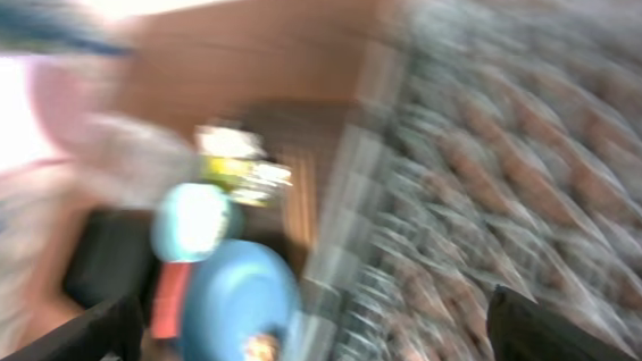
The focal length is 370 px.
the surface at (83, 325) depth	69 millimetres
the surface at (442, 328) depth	363 millimetres
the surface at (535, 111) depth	378 millimetres
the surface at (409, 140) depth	439 millimetres
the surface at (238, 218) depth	561 millimetres
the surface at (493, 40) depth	417 millimetres
